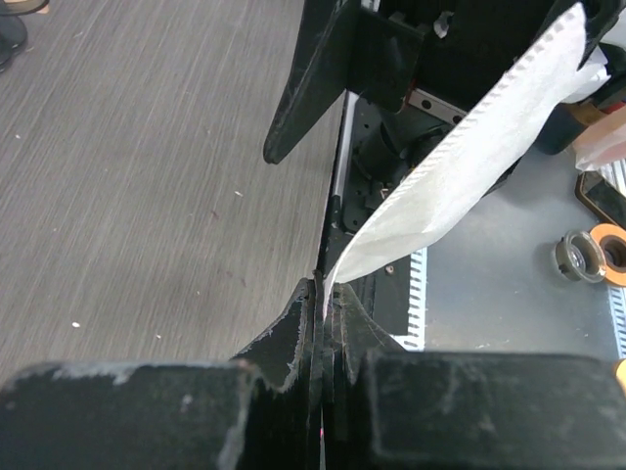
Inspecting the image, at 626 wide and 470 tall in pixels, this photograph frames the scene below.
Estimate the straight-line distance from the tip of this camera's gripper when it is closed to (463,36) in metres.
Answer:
0.141

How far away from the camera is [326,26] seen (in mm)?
194

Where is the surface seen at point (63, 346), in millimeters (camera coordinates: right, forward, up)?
(-192, 332, -86)

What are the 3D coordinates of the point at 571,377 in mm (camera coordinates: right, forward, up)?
(20, 32, -11)

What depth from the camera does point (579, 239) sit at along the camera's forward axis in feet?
1.979

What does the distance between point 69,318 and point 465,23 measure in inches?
13.55

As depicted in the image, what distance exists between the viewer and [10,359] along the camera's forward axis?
1.040 feet

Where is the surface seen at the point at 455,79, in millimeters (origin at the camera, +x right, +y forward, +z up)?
(76, 219, 82)

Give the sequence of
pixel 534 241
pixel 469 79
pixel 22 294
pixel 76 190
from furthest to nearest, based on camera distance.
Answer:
pixel 534 241, pixel 76 190, pixel 22 294, pixel 469 79

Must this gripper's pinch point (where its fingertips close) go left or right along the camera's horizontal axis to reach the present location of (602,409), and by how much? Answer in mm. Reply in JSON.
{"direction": "right", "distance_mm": 17}

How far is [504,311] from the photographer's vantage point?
525mm

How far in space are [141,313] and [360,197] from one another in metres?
0.261

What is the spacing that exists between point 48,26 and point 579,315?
28.84 inches

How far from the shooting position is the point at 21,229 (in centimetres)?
35.1

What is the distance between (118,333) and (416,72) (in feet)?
0.981

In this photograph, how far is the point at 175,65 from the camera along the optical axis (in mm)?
468

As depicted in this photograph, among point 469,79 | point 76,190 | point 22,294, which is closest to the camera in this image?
point 469,79

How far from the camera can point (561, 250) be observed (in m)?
0.590

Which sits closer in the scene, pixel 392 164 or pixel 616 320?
pixel 392 164

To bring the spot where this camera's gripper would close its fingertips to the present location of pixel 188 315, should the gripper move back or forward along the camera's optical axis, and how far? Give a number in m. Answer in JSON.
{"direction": "forward", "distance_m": 0.227}

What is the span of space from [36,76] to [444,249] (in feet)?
1.541

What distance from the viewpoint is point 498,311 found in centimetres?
52.1

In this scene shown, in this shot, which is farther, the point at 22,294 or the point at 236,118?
the point at 236,118

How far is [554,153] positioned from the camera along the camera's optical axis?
2.288 feet

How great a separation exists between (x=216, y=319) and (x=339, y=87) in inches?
9.36

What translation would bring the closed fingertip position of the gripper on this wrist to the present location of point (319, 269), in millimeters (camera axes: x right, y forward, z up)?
(3, 299, -18)
